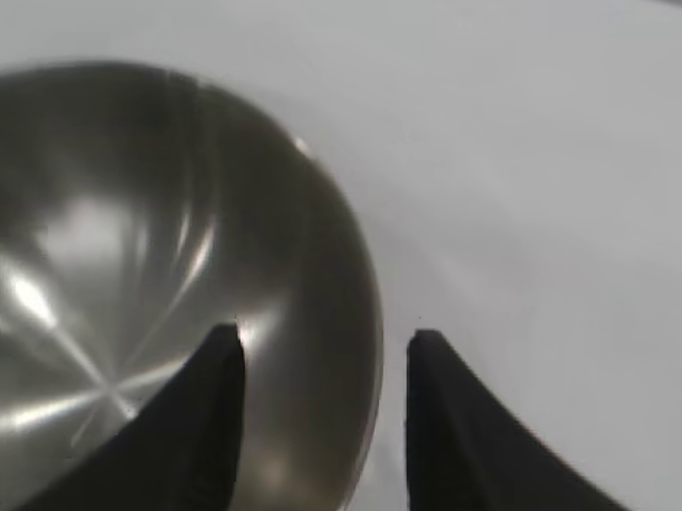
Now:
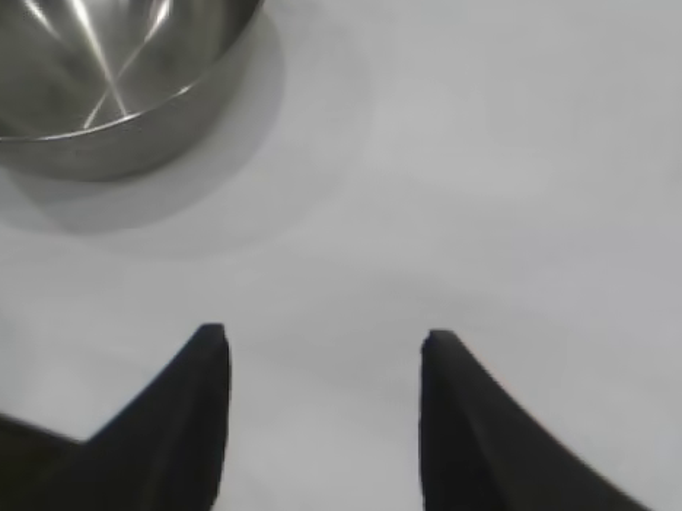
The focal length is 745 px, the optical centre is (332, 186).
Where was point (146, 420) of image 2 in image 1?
on the gripper
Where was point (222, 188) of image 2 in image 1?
out of view
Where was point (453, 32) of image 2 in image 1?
hidden
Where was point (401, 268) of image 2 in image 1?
out of view
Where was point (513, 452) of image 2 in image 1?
on the gripper
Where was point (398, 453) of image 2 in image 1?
out of view
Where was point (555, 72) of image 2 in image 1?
out of view
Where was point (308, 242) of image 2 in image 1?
out of view
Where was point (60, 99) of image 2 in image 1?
out of view
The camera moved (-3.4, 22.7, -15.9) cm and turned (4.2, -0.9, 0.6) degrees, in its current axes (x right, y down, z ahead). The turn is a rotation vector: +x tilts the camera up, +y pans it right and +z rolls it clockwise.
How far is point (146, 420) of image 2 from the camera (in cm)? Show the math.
Same point in image 1: it moves with the camera, so can't triangulate
Depth ≈ 8.8 cm
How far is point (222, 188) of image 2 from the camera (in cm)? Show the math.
Same point in image 1: out of view, so can't triangulate
Depth ≈ 38.5 cm
